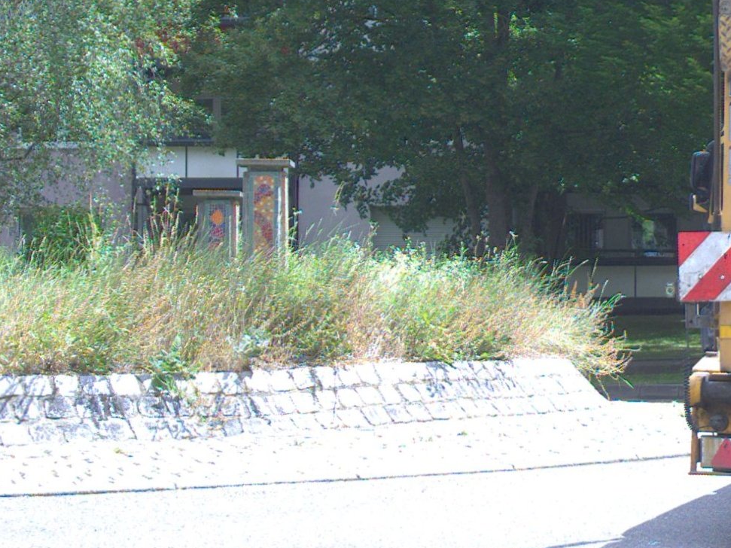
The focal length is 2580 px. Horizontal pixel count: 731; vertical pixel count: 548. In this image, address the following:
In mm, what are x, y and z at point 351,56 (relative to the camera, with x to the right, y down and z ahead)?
(-201, -3081, 36919)

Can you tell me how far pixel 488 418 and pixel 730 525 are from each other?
5.12 m

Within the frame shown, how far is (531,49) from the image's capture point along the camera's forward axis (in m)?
36.6

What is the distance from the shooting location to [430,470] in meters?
13.6

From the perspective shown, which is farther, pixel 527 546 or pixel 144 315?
pixel 144 315

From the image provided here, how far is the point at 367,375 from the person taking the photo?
16035mm

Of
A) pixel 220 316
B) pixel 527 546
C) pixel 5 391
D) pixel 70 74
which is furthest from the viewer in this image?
pixel 70 74

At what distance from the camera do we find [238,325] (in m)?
15.7

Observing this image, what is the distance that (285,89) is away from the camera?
3645cm

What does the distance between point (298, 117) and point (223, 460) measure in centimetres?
2235

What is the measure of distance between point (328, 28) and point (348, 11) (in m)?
0.39

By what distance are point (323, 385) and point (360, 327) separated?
0.56 meters

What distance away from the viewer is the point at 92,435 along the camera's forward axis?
14605 millimetres

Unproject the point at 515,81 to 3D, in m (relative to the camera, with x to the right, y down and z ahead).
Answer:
(2.06, -2.64, 35.52)

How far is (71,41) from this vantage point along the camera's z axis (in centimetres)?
3903

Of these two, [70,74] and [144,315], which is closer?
[144,315]

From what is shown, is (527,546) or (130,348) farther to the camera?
(130,348)

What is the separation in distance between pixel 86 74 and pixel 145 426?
2327cm

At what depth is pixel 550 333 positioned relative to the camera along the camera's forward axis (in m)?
17.7

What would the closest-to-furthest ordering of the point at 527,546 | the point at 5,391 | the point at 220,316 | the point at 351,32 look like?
the point at 527,546, the point at 5,391, the point at 220,316, the point at 351,32

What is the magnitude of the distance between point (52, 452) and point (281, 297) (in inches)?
89.2

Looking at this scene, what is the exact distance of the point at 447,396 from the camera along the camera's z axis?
53.8 feet

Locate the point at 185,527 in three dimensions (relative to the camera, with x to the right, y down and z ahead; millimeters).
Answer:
(-795, 1116, 11500)
